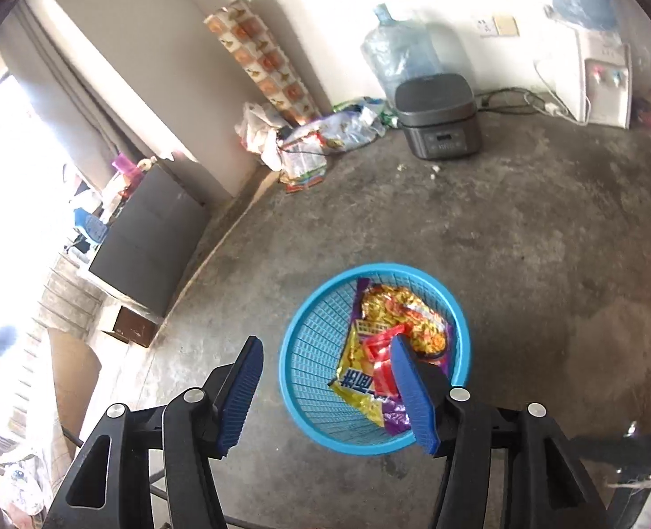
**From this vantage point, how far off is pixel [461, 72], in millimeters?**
852mm

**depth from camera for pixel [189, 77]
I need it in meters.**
0.922m

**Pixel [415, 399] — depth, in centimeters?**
8.4cm

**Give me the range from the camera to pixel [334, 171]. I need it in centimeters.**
97.6cm

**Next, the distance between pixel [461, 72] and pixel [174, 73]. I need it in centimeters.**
123.9cm

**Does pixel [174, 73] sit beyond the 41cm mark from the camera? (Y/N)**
Y

